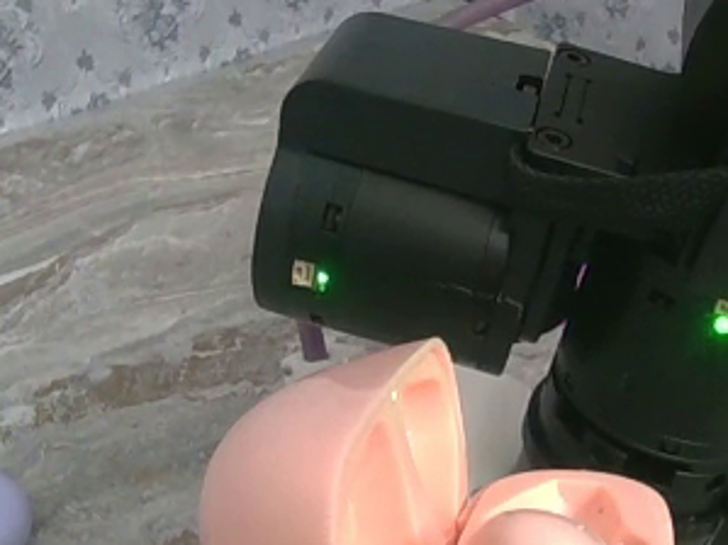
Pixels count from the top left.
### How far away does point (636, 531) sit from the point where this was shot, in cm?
Somewhere near 8.2 centimetres.

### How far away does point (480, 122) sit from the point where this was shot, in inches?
Point (480, 122) sits about 7.4 inches away.

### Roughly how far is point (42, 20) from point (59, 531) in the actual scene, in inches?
I get 13.7 inches.

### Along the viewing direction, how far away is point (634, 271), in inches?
It's about 7.7 inches away.

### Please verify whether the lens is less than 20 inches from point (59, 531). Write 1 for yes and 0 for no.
1

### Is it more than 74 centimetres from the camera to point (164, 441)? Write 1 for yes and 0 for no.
0

